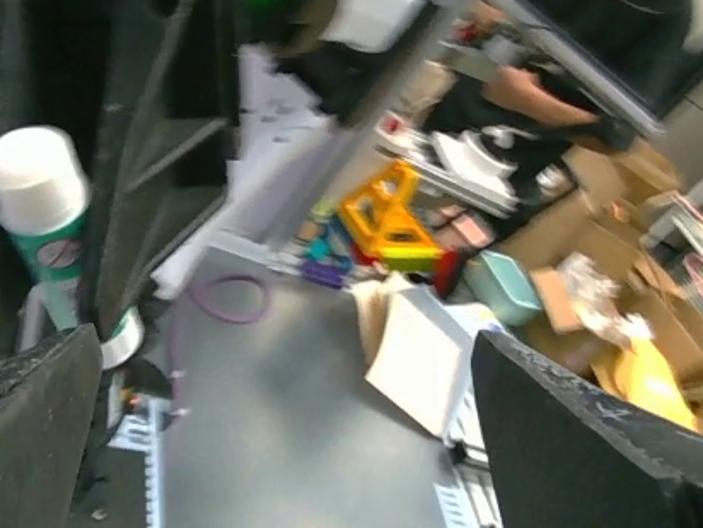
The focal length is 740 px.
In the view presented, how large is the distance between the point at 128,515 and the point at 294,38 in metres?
0.423

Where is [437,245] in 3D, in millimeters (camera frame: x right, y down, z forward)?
(128, -29, 1135)

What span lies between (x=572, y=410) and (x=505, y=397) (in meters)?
0.026

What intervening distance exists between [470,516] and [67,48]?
0.746 meters

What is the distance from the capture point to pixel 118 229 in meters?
0.160

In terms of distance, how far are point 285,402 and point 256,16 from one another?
0.533 metres

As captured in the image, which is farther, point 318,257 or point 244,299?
point 318,257

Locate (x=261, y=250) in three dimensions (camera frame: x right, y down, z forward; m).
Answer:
(-0.119, -0.018, 0.956)

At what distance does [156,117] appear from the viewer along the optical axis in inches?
7.25

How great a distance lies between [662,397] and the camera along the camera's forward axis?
2.985 m

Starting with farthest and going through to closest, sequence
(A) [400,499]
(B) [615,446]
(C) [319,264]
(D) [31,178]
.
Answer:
(C) [319,264], (A) [400,499], (D) [31,178], (B) [615,446]

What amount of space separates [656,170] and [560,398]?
349.8cm

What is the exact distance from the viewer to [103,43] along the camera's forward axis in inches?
7.74

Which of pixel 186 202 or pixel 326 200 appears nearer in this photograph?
pixel 186 202

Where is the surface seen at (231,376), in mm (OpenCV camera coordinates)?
(-127, 117, 760)

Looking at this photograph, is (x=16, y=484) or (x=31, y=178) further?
(x=31, y=178)

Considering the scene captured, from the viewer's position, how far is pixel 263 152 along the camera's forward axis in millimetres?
567

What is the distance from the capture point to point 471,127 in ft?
5.182

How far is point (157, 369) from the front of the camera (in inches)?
27.72

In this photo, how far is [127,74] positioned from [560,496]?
0.127 m

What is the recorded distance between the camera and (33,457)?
10.5 centimetres

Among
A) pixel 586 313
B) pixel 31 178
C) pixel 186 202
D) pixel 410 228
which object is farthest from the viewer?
pixel 586 313

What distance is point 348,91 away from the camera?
559mm
